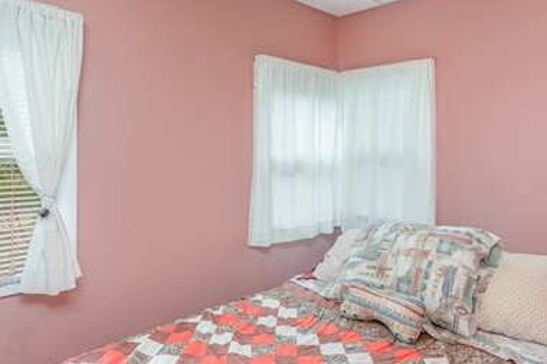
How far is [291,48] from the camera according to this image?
9.95ft

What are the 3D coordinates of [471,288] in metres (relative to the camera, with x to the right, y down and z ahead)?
(0.91, 0.48, 1.86)

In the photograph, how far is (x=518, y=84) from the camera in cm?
235

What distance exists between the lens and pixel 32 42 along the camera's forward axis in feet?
6.47

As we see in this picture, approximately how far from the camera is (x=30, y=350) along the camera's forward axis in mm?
2100

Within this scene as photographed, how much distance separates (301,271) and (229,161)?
1.04m

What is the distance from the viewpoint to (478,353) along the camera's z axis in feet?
5.43

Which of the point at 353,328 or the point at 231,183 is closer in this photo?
the point at 353,328

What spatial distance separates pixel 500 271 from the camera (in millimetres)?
1903

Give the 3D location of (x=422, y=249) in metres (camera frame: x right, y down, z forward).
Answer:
(0.75, 0.34, 2.06)

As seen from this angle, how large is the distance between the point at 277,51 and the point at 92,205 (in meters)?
1.56

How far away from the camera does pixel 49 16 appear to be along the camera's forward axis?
6.60 feet

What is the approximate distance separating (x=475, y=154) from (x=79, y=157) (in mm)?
2264

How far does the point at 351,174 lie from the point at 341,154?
193mm

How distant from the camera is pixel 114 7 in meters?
2.24

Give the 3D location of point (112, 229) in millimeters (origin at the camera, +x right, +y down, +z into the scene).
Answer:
(-801, 235, 2288)

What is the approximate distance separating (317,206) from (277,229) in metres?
0.41

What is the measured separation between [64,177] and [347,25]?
2316 mm

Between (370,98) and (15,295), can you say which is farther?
(370,98)

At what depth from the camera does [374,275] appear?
6.98 feet

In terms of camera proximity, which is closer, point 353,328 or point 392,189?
point 353,328
